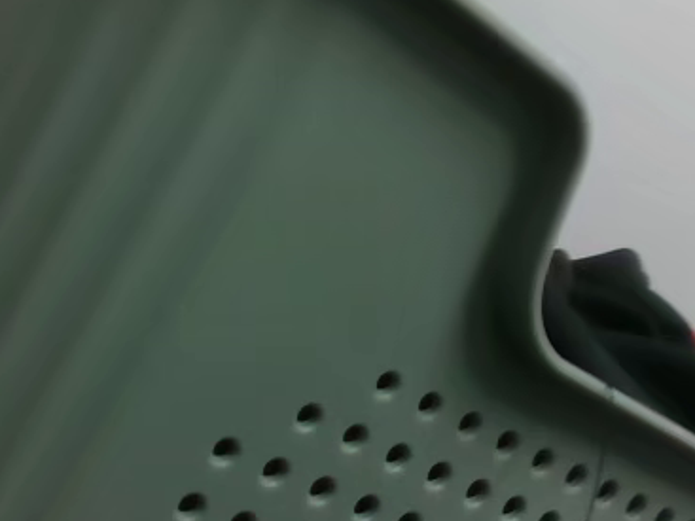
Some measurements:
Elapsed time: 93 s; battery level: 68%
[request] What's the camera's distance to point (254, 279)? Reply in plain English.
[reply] The camera is separated from point (254, 279) by 0.165 meters.
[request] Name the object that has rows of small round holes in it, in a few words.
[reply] a plastic bin or basket
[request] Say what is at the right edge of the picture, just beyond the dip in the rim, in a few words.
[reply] dark crumpled fabric
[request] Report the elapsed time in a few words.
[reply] 93 s
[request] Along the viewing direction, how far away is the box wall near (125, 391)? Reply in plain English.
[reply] The camera is separated from the box wall near (125, 391) by 0.163 meters.
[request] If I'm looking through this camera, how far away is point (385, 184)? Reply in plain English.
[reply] Relative to the camera, point (385, 184) sits at a depth of 0.171 meters.
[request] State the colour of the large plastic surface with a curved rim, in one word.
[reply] Green
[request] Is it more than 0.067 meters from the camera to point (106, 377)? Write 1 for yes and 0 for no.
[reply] 1
